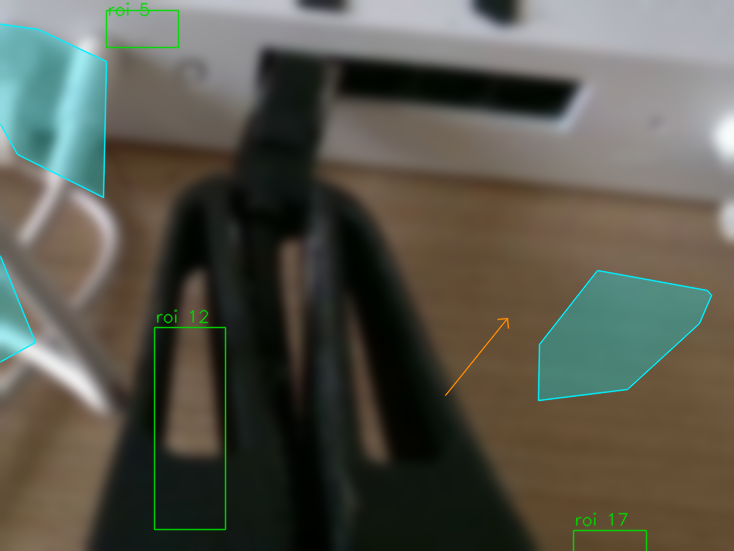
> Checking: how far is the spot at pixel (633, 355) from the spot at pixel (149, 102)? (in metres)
0.09
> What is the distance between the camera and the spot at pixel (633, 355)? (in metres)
0.15
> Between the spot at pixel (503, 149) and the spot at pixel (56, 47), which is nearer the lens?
spot at pixel (56, 47)
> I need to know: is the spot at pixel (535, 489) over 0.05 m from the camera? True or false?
True.
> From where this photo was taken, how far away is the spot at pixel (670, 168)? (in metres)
0.16
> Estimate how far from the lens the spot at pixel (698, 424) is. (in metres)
0.14
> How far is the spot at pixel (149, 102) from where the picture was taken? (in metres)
0.14
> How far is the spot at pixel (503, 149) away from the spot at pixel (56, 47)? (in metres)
0.08
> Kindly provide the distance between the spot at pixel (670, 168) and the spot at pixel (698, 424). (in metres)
0.05
